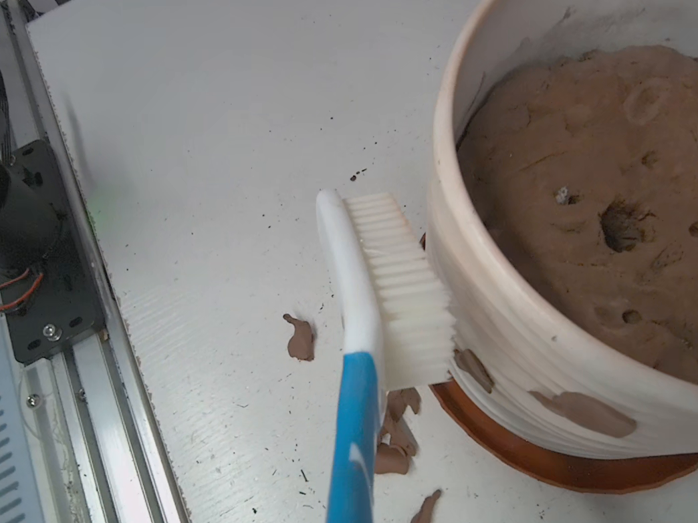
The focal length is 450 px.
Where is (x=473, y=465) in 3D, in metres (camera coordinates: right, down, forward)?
(0.077, 0.120, 0.278)

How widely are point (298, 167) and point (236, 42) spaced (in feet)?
0.496

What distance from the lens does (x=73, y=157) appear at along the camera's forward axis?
15.45 inches

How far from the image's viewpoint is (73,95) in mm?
423

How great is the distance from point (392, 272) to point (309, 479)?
19.5 cm

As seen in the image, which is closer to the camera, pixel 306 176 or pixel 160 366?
pixel 160 366

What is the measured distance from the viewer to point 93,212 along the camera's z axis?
1.205ft

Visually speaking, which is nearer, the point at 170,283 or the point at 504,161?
the point at 504,161

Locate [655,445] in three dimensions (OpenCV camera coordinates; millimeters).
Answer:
(107, 61, 162)

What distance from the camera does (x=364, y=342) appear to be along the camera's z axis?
112 mm

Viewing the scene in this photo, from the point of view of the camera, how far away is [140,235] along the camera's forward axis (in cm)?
35.7

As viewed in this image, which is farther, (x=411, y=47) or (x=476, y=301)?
(x=411, y=47)

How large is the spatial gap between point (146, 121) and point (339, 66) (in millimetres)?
179

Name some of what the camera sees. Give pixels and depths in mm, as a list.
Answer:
- white brush [400, 275]: 136 mm
- pot [555, 387]: 157 mm
- brown saucer [576, 470]: 269 mm

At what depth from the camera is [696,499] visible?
0.877ft

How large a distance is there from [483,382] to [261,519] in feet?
0.556

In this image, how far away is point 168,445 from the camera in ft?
0.945

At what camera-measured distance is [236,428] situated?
29.2cm
